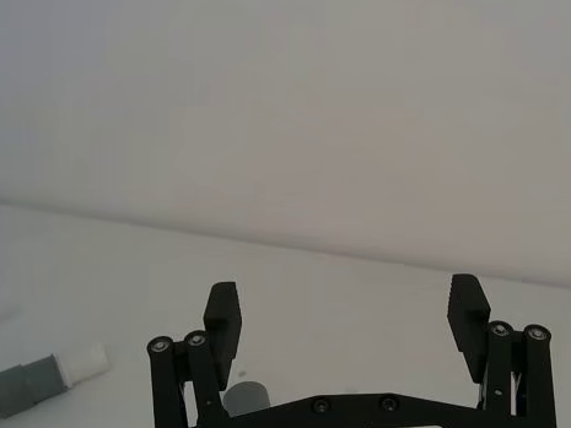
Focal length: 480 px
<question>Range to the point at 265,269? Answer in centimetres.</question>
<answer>46.3 cm</answer>
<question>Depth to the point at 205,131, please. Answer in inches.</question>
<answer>18.1 in</answer>
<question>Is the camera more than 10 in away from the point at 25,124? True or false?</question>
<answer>true</answer>
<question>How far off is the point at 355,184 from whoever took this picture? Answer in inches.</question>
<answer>17.4 in</answer>
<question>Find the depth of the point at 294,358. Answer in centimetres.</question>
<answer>36.3 cm</answer>
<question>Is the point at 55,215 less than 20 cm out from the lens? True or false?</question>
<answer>false</answer>
